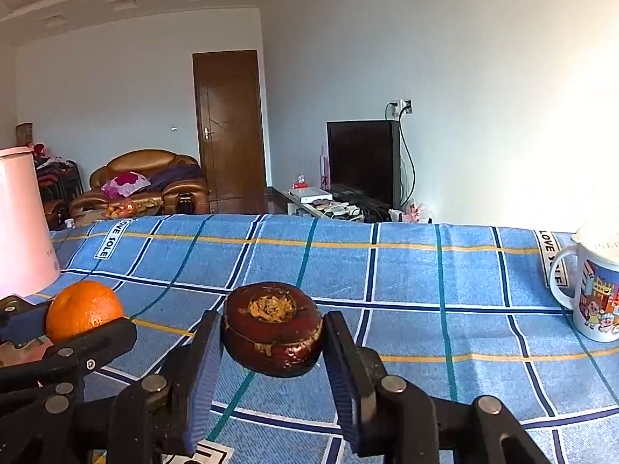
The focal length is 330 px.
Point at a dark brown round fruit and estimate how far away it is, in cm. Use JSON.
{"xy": [270, 324], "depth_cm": 10.8}
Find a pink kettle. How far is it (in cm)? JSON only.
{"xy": [7, 215], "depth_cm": 35.4}
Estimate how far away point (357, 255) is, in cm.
36.5
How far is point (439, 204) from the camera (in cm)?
141.5
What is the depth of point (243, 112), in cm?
426.4
